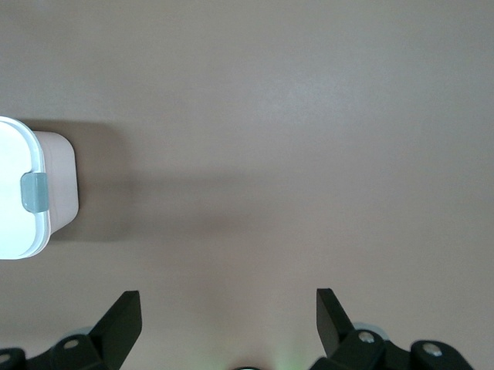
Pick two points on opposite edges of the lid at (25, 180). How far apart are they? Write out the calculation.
True size ≈ 22.4 cm
Edge pixels: (25, 125), (25, 257)
Size in pixels = 257 - 125 = 132 px
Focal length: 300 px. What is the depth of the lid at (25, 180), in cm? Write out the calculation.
Depth = focal length * true size / size in pixels = 300 * 22.4 / 132 = 50.9 cm
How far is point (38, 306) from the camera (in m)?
0.696
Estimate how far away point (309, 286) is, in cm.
66.0
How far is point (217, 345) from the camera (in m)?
0.697
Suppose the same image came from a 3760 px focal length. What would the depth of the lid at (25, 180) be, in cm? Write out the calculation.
Depth = focal length * true size / size in pixels = 3760 * 22.4 / 132 = 638.1 cm
